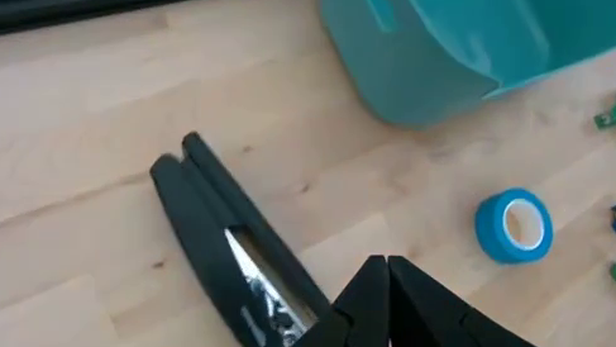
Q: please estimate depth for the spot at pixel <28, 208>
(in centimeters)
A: 25.5 cm, roughly.
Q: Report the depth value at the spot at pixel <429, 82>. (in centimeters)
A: I'd say 26.5 cm.
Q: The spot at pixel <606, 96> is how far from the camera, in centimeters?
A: About 43.5 cm from the camera.
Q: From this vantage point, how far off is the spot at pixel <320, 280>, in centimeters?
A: Around 28.7 cm.
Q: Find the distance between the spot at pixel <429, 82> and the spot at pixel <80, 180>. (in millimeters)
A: I get 229 mm.
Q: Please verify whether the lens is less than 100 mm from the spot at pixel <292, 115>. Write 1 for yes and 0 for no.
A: 0
